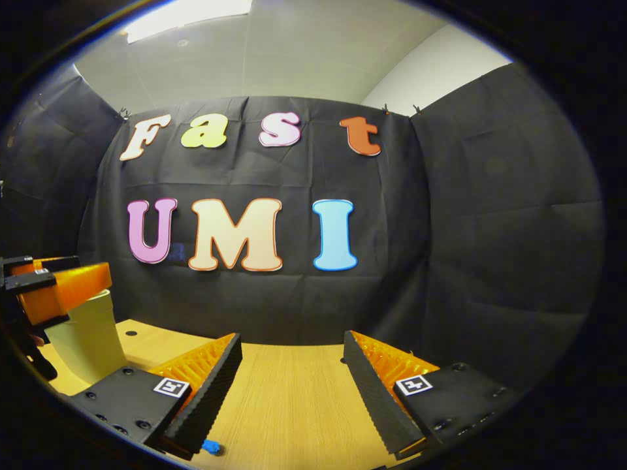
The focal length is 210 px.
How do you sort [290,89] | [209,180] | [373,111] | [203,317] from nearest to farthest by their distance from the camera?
1. [203,317]
2. [209,180]
3. [373,111]
4. [290,89]

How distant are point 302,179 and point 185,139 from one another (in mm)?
642

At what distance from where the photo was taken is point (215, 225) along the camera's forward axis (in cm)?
76.3

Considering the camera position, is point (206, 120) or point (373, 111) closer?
point (206, 120)

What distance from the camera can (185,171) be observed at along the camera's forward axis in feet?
2.526

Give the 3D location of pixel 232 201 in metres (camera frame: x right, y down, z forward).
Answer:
(-0.328, -0.158, 0.793)

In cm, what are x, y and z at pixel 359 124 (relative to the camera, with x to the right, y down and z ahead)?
(26.4, -68.2, 97.4)

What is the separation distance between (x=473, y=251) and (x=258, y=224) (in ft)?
2.936

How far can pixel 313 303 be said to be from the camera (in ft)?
2.584

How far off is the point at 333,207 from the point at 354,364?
2.545 ft

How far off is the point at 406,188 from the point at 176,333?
130.2 cm

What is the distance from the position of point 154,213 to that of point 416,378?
1.008 m

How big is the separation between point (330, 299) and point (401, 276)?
0.339 m

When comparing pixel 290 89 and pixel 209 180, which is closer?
pixel 209 180

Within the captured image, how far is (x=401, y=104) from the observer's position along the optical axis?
137.3 cm

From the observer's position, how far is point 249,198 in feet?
2.652

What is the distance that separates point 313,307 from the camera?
30.95 inches

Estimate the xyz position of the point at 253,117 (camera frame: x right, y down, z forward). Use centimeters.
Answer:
(-29.1, -69.1, 88.9)

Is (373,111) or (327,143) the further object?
(373,111)

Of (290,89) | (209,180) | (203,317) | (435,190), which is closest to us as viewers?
(203,317)

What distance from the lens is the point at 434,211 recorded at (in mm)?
905

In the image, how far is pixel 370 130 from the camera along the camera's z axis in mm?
975

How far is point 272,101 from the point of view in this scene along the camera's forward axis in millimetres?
926
